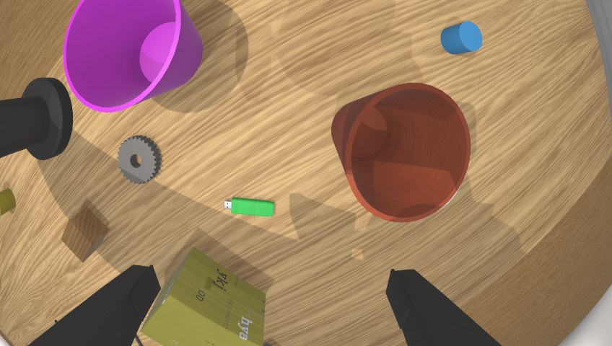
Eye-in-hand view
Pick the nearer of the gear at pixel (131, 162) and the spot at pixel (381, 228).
gear at pixel (131, 162)
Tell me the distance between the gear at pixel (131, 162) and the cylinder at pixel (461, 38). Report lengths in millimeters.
312
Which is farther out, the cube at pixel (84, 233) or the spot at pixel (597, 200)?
spot at pixel (597, 200)
